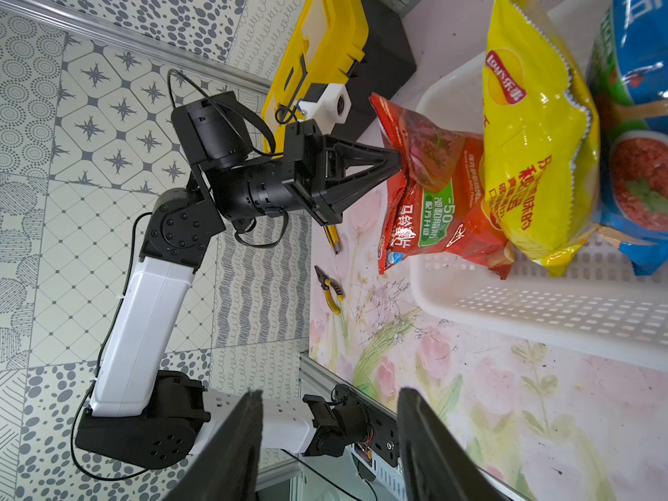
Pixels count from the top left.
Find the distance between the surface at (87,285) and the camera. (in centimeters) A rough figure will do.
59
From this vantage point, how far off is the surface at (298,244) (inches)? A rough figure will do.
34
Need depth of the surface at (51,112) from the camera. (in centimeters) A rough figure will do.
57
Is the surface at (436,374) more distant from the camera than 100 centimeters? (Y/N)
N.
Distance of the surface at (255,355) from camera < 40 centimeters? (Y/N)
N.
